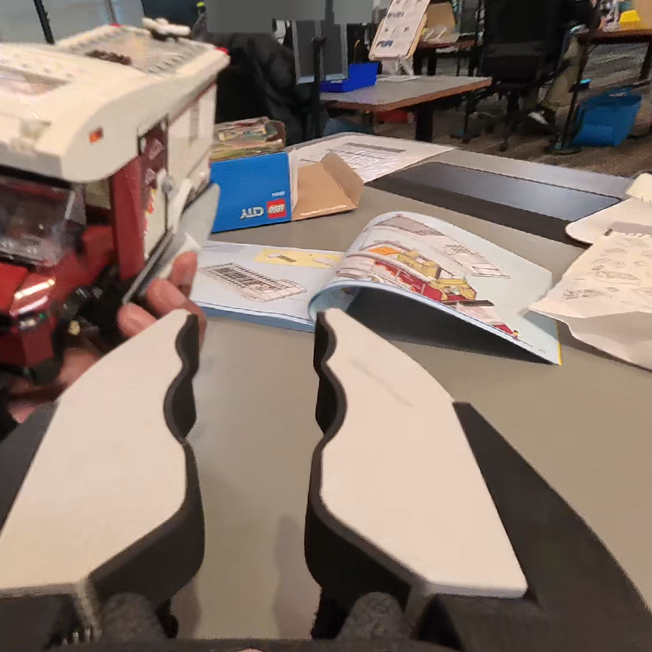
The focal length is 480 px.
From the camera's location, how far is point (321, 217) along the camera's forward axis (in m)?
0.556

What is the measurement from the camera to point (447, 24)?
503.9 cm

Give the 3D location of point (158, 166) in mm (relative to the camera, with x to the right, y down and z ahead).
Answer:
(-73, -67, 199)

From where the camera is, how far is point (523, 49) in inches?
148.10

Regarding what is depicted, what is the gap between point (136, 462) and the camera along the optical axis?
0.247ft

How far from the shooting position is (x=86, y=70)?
161 millimetres

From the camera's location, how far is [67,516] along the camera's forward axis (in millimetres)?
65

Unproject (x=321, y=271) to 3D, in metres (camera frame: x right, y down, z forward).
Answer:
(-0.009, -0.046, 0.422)

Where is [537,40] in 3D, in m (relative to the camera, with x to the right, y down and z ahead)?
(1.401, -1.964, 3.682)

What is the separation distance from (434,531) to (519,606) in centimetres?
1.3

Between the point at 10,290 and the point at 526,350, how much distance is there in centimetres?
29.1

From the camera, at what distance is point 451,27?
506.1 centimetres

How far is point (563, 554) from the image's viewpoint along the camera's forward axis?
0.070 meters

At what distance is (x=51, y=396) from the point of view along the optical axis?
0.570ft
